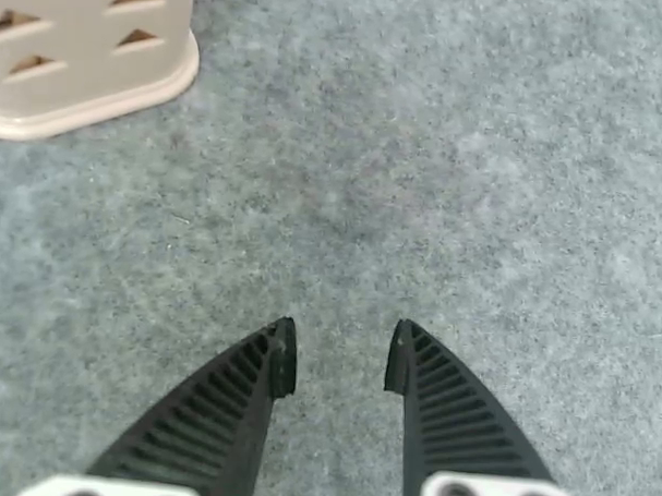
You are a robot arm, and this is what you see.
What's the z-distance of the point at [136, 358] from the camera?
That's 14.0 centimetres.
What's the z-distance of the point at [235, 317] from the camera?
That's 15.1 centimetres.
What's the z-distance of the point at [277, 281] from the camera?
That's 15.7 centimetres.
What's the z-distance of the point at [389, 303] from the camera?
That's 16.7 centimetres.
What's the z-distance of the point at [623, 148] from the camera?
That's 21.8 centimetres.
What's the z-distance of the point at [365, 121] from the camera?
That's 18.1 centimetres.
